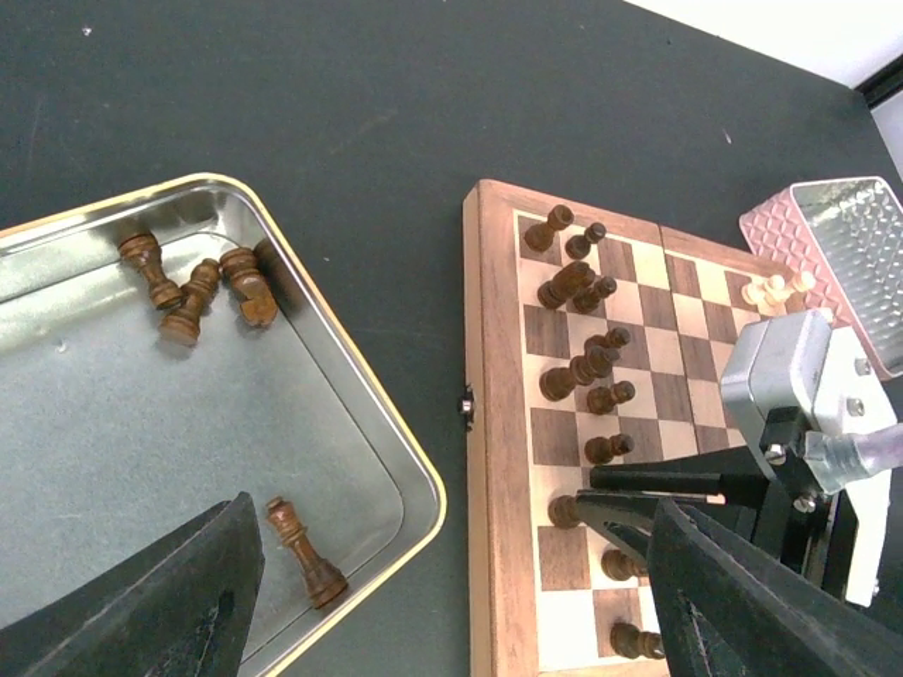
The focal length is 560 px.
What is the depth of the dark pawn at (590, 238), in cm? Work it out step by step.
Physical size ≈ 2.8 cm
Edges: (567, 254), (606, 228)
Apparent size = √((606 - 567)² + (254 - 228)²) = 47 px
Distance = focal length × physical size / apparent size = 560 × 2.8 / 47 = 33.4 cm
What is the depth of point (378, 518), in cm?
26.9
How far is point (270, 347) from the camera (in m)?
0.276
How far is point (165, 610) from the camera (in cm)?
6.6
